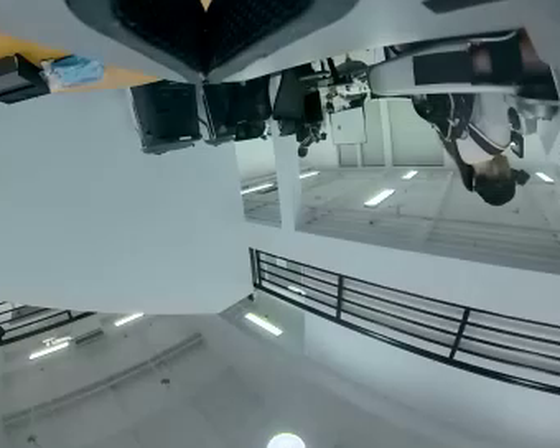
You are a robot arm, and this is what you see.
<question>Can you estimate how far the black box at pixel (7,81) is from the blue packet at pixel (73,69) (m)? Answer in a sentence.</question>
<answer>Going straight from the blue packet at pixel (73,69) to the black box at pixel (7,81) covers 0.25m.</answer>
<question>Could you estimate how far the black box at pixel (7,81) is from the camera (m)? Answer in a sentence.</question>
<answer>The camera's distance to the black box at pixel (7,81) comes out to 0.41m.</answer>
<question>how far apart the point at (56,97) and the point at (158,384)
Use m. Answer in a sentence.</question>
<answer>The point at (56,97) and the point at (158,384) sit about 5.77m from each other.</answer>
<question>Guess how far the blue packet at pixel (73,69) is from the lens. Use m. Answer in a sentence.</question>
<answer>Looking through the camera, the blue packet at pixel (73,69) is about 0.54m away.</answer>
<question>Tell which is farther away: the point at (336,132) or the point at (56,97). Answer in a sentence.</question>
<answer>Checking the point at (336,132) against the point at (56,97), the farther from the camera turns out to be the point at (336,132).</answer>
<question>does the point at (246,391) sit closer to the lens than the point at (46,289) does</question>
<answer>No.</answer>
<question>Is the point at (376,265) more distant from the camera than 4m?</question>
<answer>No.</answer>
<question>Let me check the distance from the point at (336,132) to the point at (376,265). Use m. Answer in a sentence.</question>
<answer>The segment joining the point at (336,132) and the point at (376,265) has a length of 4.09m.</answer>
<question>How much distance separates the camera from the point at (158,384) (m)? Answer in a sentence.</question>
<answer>The picture puts the point at (158,384) at a depth of 4.58m.</answer>
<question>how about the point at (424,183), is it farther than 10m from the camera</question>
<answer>No.</answer>
